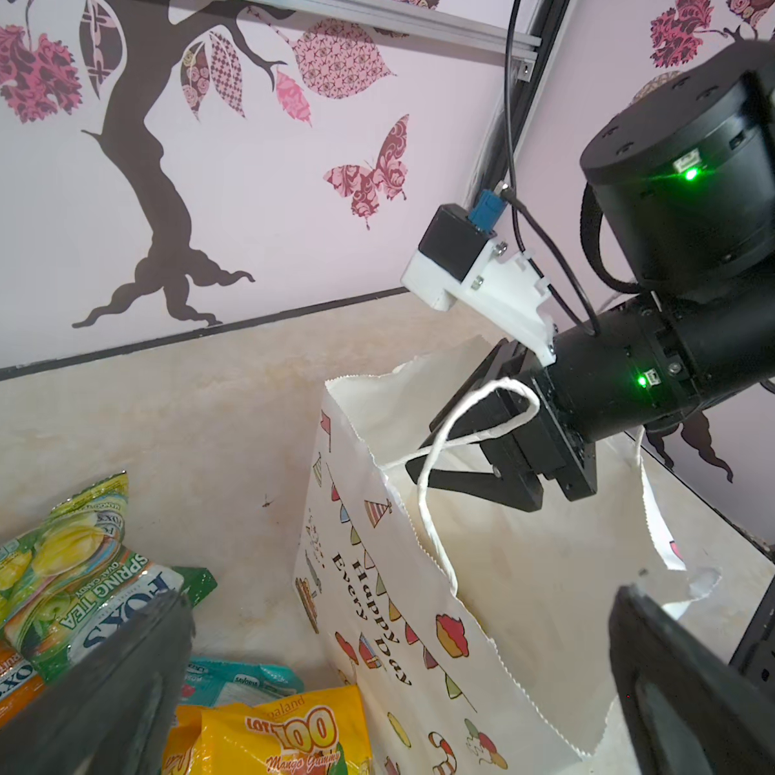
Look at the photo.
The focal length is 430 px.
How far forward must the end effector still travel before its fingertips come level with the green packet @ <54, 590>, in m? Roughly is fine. 0.17
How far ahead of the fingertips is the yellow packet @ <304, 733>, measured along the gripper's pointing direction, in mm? 100
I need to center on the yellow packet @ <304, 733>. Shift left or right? left
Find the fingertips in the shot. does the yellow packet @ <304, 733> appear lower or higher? lower
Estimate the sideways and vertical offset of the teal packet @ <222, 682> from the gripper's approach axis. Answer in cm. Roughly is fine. left 14, then down 28
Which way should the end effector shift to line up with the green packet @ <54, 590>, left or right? left
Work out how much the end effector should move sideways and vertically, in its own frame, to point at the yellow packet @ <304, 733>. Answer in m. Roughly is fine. left 0.06, then down 0.25
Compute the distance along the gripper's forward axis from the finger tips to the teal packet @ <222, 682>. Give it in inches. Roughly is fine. 6
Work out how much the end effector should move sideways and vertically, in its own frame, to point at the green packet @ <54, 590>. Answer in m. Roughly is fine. left 0.26, then down 0.21
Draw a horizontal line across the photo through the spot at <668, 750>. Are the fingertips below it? no
